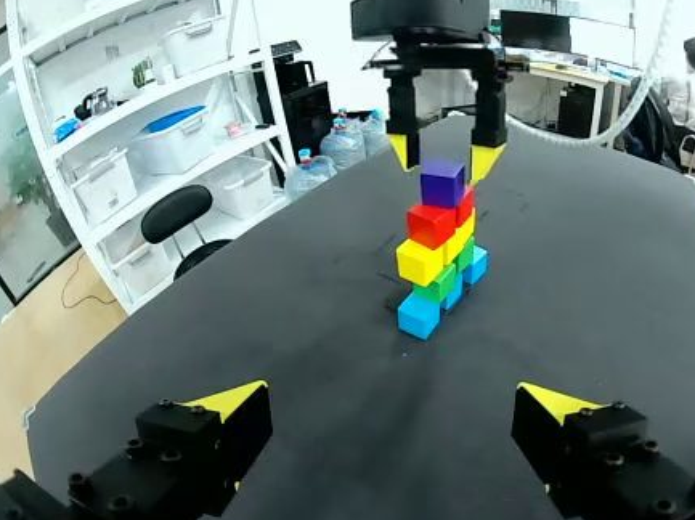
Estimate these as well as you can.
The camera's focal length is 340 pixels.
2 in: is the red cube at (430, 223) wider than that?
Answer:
No.
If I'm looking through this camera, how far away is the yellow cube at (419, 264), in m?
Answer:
Estimated at 0.283 m.
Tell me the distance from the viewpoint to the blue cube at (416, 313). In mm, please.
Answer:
About 312 mm.
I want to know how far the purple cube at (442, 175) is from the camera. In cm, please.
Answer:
I'd say 26.7 cm.
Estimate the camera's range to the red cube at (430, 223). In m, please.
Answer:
It's about 0.274 m away.
